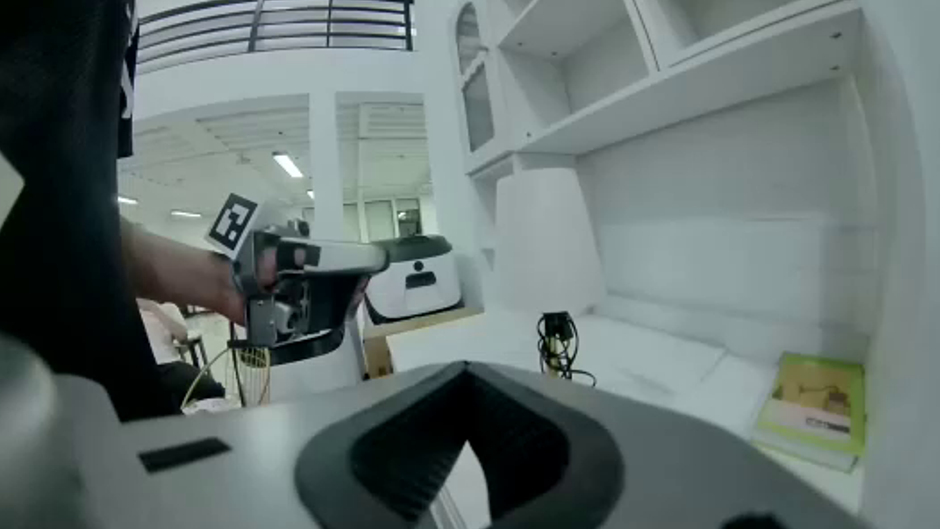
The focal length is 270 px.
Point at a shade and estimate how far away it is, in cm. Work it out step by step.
Pixel: (545, 235)
Edges: (531, 168), (552, 309)
Apparent size = √((552 − 531)² + (309 − 168)²) = 143 px
True size ≈ 17.3 cm
Depth = focal length × true size / apparent size = 270 × 17.3 / 143 = 32.7 cm
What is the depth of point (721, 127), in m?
0.439
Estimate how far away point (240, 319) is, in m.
0.202
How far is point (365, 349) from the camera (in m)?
1.028
